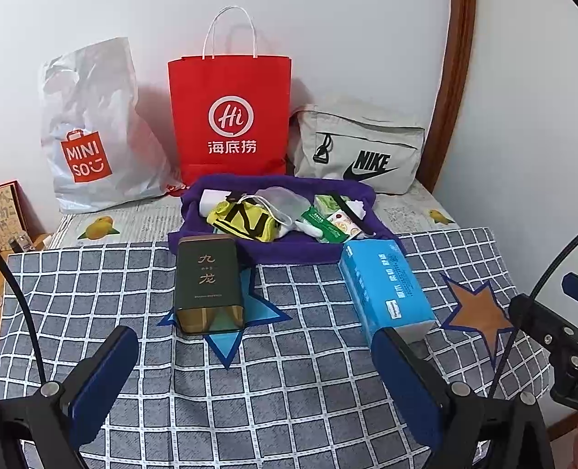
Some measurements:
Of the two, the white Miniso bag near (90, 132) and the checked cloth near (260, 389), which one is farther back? The farther one is the white Miniso bag.
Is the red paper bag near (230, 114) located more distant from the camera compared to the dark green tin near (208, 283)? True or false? true
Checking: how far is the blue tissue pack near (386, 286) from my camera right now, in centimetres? The camera is 35 cm from the blue tissue pack near (386, 286).
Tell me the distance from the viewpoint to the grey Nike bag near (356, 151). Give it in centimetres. The grey Nike bag near (356, 151) sits about 58 cm away.
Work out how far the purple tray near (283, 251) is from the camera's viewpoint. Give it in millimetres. It's about 417 mm away.
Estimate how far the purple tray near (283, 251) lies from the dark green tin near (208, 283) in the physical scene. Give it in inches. The distance is about 5 in.
